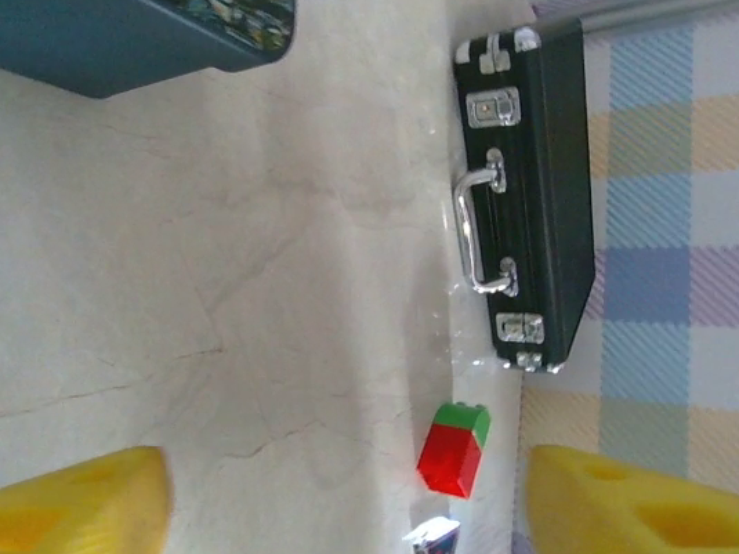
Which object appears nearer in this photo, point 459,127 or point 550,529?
point 550,529

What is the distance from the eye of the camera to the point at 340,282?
0.302m

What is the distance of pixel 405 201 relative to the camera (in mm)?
369

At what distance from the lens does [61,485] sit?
7.3 cm

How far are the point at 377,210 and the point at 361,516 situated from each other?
0.185 meters

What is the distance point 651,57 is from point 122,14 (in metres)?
0.725

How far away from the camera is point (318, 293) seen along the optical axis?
28.3 centimetres

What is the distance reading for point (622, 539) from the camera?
0.216 ft

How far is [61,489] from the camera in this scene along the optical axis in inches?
2.83

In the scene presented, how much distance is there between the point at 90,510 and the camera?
6.7cm

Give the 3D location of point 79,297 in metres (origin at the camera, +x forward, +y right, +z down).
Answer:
(0.169, -0.094, 0.007)

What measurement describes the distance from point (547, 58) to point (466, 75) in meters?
0.063

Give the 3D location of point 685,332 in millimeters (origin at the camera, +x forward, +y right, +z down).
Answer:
(617, 350, 61)

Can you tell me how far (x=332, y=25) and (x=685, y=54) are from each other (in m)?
0.556

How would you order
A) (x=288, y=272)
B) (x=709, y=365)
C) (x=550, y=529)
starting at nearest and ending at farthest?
(x=550, y=529) → (x=288, y=272) → (x=709, y=365)

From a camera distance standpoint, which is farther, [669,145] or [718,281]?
[669,145]

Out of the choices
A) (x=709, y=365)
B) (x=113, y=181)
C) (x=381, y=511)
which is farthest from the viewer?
(x=709, y=365)

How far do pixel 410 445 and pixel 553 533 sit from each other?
1.006 ft

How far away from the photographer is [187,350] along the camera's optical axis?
20.8 cm

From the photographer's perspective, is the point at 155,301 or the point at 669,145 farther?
the point at 669,145

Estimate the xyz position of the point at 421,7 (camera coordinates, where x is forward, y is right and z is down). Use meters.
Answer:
(0.386, 0.037, -0.193)

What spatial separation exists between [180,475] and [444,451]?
0.231 metres

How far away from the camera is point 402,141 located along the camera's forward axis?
1.193 feet
